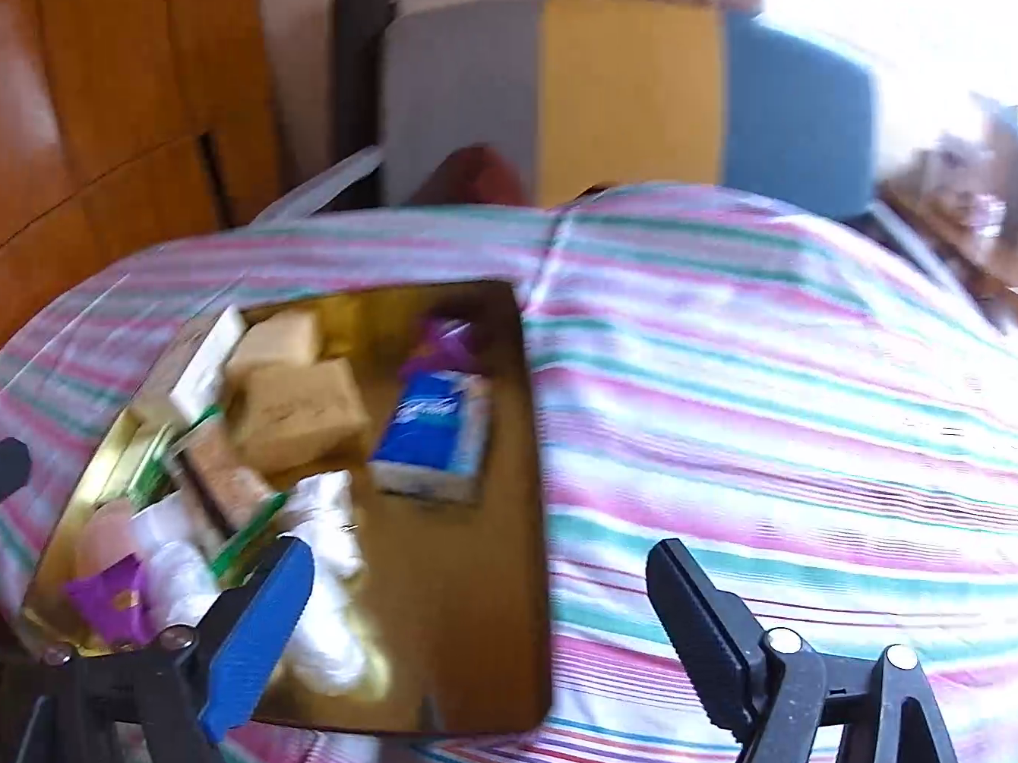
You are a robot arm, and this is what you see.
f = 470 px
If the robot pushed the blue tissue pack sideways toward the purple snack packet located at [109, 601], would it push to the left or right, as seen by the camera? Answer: Left
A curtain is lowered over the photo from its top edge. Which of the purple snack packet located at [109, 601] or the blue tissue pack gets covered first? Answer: The blue tissue pack
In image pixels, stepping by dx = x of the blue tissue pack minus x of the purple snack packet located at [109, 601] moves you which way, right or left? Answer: Right
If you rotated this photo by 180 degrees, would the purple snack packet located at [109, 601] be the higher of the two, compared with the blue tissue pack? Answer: Yes
